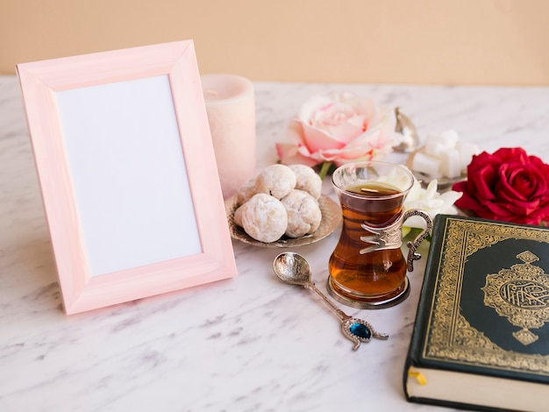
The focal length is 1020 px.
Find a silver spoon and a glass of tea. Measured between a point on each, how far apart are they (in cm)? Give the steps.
Silver spoon: pixel (302, 277), depth ≈ 74.0 cm
Glass of tea: pixel (373, 235), depth ≈ 69.6 cm
Difference in the image plane ≈ 5.7 cm
Depth difference = 74.0 − 69.6 = 4.4 cm
Straight-line distance = √(difference in the image plane² + depth difference²) = √(5.7² + 4.4²) = 7.2 cm
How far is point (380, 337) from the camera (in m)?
0.685
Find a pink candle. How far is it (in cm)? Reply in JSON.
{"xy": [231, 128], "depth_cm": 82.0}
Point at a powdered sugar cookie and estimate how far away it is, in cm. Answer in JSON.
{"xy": [264, 217], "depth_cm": 74.6}
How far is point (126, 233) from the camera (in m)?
0.710
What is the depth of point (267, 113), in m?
1.033
